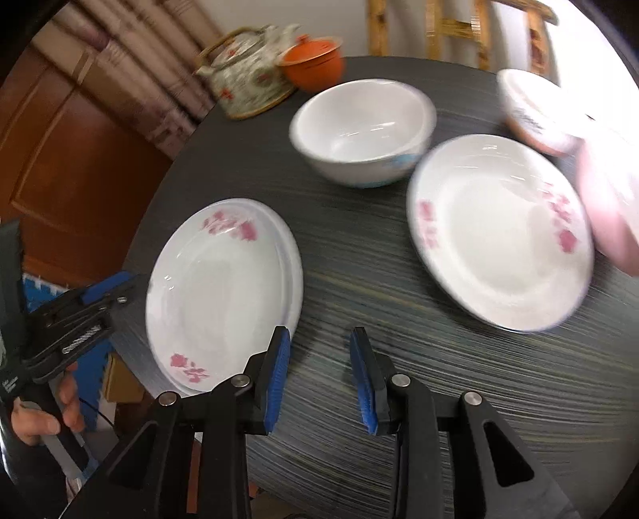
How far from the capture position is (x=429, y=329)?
15.8cm

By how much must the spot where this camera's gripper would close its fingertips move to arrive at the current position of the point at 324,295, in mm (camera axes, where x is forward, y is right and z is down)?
(61, 4, -18)

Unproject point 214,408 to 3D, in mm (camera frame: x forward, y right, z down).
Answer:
(62, -32, 42)

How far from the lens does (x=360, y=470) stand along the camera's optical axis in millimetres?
140

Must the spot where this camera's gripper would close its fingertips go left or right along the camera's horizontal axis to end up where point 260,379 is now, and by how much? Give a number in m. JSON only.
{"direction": "left", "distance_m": 0.022}

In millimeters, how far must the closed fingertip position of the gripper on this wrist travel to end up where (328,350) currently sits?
53

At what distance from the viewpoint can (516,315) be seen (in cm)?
12.2

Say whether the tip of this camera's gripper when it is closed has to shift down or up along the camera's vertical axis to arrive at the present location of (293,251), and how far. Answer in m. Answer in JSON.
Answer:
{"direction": "up", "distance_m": 0.050}

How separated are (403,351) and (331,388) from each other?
59mm

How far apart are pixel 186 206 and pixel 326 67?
0.833ft

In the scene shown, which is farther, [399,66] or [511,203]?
[399,66]

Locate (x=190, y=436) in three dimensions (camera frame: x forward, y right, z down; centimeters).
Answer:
(6.1, -4.3, 5.6)

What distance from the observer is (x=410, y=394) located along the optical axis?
0.226 ft

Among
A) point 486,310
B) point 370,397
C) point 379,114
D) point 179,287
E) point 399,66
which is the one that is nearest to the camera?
point 370,397

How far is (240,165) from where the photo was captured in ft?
0.89

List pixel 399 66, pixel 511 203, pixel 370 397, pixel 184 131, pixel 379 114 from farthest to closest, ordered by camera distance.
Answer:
pixel 184 131
pixel 399 66
pixel 379 114
pixel 511 203
pixel 370 397

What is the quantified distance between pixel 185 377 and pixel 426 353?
0.19 meters

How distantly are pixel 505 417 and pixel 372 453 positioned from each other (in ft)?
0.34

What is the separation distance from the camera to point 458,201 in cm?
16.7

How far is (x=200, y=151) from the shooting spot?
31.9 centimetres

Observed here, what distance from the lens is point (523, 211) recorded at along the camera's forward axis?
148mm

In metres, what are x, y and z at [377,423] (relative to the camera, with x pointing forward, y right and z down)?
(0.064, 0.018, 0.047)

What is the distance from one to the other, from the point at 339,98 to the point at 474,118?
0.15 meters

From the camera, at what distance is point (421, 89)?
0.23 meters

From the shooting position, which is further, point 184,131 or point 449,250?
point 184,131

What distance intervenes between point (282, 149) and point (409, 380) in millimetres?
264
